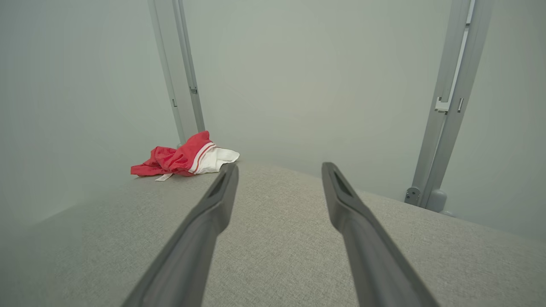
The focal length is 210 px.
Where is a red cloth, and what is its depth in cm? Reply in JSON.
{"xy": [177, 161], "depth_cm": 43.7}
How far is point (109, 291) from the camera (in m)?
0.218
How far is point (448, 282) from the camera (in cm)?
20.9
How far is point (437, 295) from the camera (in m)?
0.197
